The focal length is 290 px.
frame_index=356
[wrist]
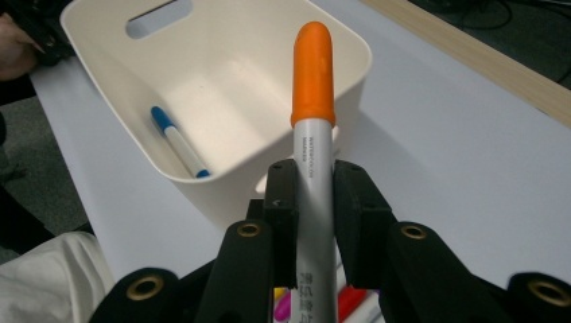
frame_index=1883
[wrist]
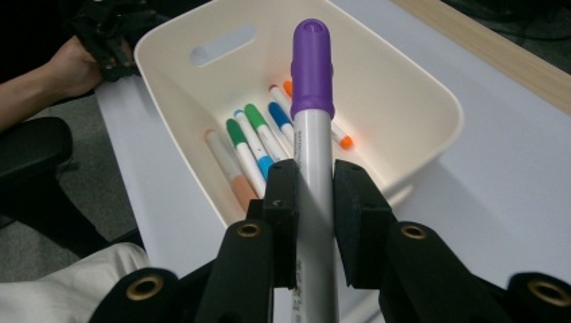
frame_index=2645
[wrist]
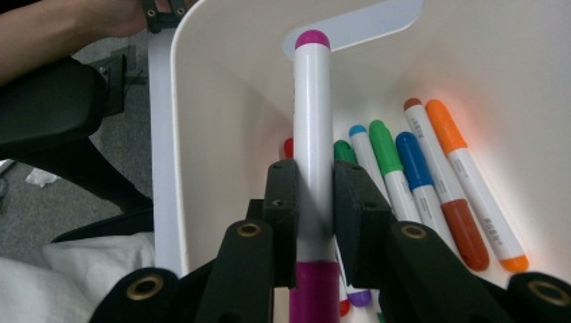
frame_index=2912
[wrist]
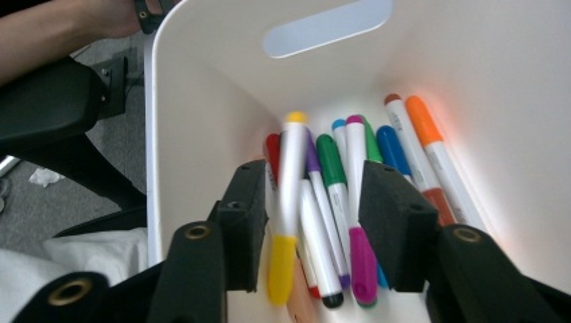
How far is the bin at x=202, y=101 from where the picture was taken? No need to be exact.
167 mm.

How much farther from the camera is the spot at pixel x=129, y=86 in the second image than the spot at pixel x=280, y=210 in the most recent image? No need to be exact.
247 mm.

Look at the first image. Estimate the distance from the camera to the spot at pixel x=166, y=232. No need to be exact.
309 mm.

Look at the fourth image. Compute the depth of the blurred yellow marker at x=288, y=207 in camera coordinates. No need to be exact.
219 mm.

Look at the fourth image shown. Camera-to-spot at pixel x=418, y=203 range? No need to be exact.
74 mm.

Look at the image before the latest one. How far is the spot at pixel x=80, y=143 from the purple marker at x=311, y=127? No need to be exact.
361 mm.

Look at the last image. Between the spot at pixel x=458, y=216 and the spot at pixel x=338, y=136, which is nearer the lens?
The spot at pixel x=458, y=216.

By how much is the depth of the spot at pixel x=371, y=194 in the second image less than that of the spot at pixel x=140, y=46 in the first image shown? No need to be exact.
265 mm.

